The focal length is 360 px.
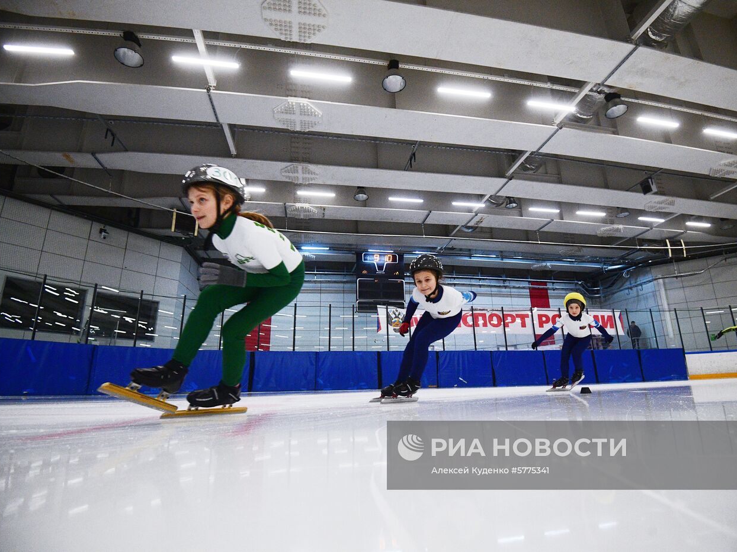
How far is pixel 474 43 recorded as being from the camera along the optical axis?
608 cm

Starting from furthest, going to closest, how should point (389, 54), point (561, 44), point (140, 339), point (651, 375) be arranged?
point (651, 375), point (140, 339), point (389, 54), point (561, 44)

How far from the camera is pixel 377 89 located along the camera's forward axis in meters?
7.56

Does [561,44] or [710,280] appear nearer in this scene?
[561,44]

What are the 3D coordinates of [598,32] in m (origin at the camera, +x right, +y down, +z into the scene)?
(3.97, -4.21, 6.04)

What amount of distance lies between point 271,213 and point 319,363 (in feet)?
17.6

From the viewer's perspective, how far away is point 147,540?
1.36ft

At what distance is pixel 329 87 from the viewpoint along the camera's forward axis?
734cm

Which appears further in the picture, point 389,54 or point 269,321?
point 269,321

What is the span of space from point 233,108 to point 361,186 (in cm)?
419

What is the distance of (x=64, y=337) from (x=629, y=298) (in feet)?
77.7

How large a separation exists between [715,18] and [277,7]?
28.2 ft

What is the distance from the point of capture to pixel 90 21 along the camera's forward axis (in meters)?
6.72

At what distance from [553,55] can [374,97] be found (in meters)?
3.38

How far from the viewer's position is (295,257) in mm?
2712

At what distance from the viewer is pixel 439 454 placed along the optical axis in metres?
0.79

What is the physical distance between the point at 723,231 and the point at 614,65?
13998 millimetres

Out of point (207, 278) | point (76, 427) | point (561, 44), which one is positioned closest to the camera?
point (76, 427)

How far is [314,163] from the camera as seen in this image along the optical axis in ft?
31.3

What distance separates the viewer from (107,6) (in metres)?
5.67

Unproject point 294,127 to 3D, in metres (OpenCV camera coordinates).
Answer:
(-1.57, -3.19, 7.85)

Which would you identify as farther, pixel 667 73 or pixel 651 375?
pixel 651 375

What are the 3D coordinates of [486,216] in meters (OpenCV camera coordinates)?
(4.27, -2.13, 12.81)
